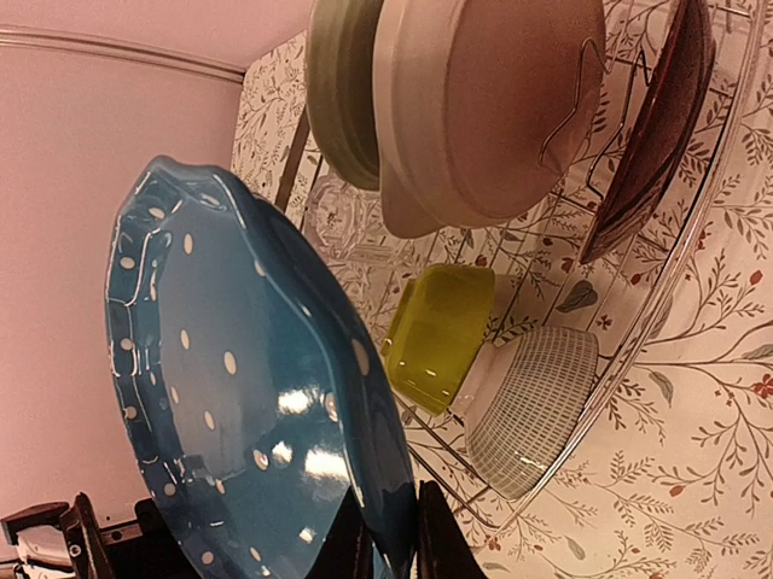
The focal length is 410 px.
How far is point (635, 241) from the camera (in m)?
0.244
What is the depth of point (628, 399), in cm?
24.5
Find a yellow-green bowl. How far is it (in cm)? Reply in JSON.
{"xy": [436, 334], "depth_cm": 24.5}
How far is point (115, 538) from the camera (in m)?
0.165
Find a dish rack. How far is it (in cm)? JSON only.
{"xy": [533, 252], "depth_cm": 30.2}
